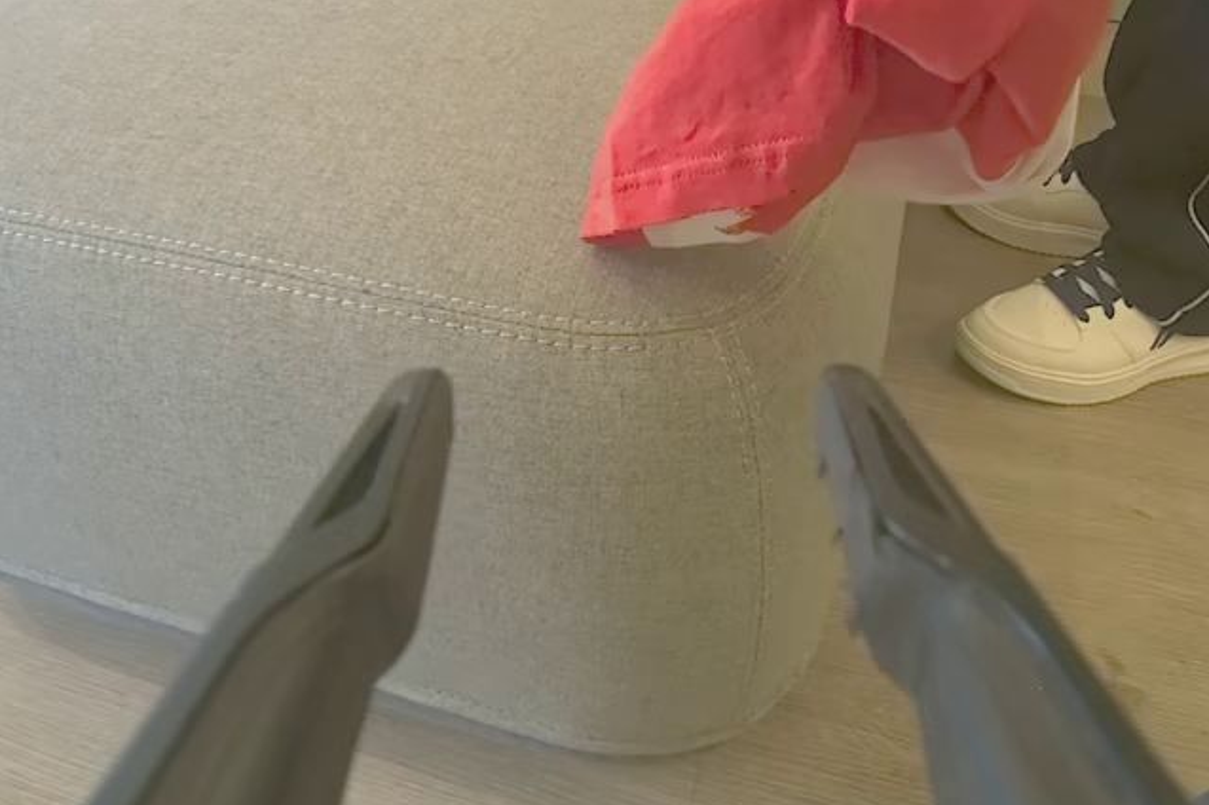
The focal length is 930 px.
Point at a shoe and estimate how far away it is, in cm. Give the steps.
Location: (1058, 342)
Edge pixels: (1087, 258), (1125, 395)
Span in the image = sqrt((1125 - 1087)**2 + (395 - 258)**2) = 142 px
Real span ~ 12.2 cm
Depth = focal length * real span / span in the image = 930 * 12.2 / 142 = 79.9 cm
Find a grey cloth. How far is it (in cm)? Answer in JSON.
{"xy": [164, 194], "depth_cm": 36.9}
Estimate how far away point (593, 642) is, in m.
0.379
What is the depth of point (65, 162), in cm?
38.3
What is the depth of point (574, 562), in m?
0.353
